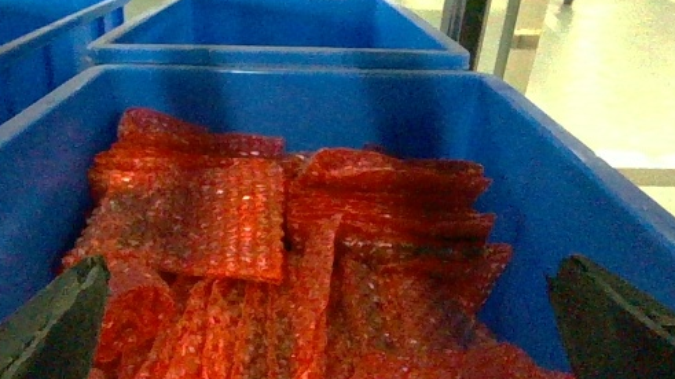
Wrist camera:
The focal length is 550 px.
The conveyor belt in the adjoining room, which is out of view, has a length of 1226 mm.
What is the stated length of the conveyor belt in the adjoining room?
The stated length of the conveyor belt is 1226 mm.
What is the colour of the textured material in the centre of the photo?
The textured material is red.
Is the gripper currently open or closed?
It is open.
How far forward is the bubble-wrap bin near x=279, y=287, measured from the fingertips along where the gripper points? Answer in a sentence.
Counting only the direction the gripper points, the bubble-wrap bin near x=279, y=287 is ahead of the jaw tips by 0.166 m.
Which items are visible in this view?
Bubble wrap, plastic bins and gripper fingers
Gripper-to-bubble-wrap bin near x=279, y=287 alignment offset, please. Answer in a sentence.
In the wrist camera view, aligning the jaws with the bubble-wrap bin near x=279, y=287 takes a move of 0.009 m to the left and 0.167 m down.
